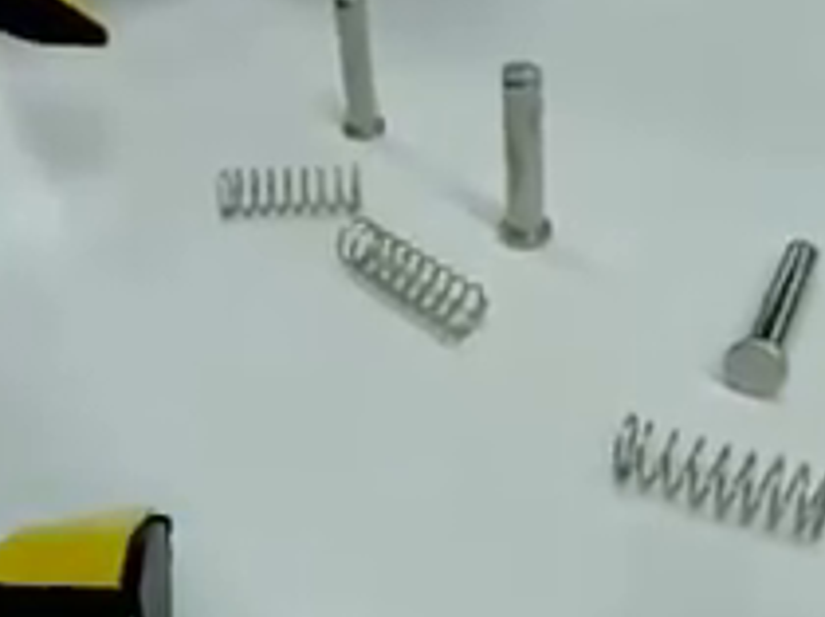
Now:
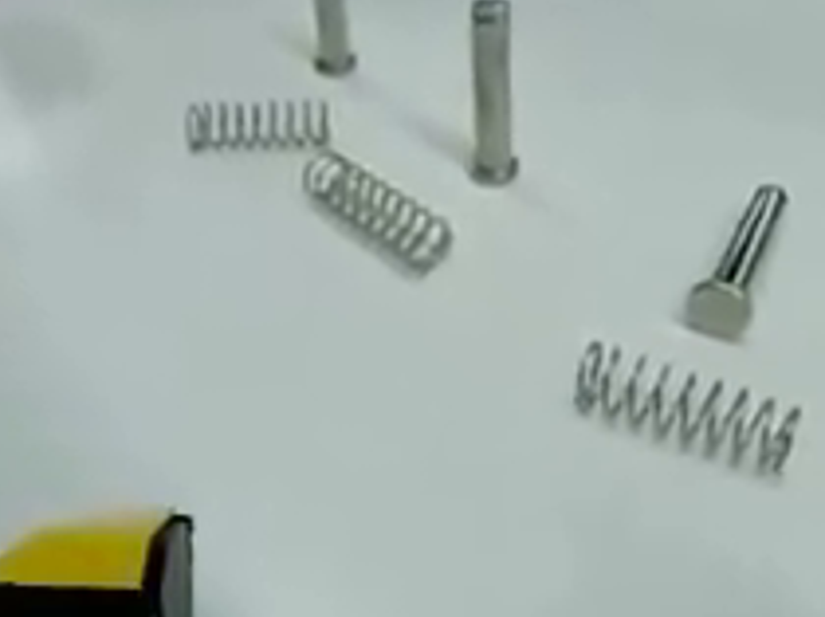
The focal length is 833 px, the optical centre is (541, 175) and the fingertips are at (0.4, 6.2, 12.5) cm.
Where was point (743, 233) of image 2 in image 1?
[776, 290]
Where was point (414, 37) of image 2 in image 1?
[441, 97]
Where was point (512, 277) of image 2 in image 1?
[547, 340]
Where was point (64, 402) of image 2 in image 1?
[100, 474]
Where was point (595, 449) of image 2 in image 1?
[630, 521]
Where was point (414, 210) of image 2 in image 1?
[449, 277]
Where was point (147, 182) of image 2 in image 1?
[178, 250]
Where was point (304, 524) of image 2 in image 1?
[339, 589]
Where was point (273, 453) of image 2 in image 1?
[308, 520]
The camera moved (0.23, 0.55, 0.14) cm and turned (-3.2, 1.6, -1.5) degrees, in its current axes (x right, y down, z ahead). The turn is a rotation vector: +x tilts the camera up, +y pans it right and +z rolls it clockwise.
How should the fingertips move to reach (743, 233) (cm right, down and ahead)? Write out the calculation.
Match in image 1: (776, 290)
Lens distortion: too large to triangulate
Estimated depth ≈ 23.8 cm
Right of the camera = (x - centre x) * depth / focal length = (743 - 541) * 23.8 / 833 = 5.8 cm
Down from the camera = (y - centre y) * depth / focal length = (233 - 175) * 23.8 / 833 = 1.7 cm
From the fingertips = (right, down, depth) - fingertips = (5.8, 1.7, 23.8) - (0.4, 6.2, 12.5) = (5.4, -4.5, 11.3) cm
Between the fingers? no
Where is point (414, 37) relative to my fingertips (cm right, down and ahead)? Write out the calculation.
Match in image 1: (441, 97)
Lens distortion: too large to triangulate
Estimated depth ≈ 35.3 cm
Right of the camera ≈ -5.5 cm
Down from the camera ≈ -6.0 cm
From the fingertips = (right, down, depth) - fingertips = (-5.5, -6.0, 35.3) - (0.4, 6.2, 12.5) = (-5.9, -12.2, 22.8) cm
Between the fingers? no
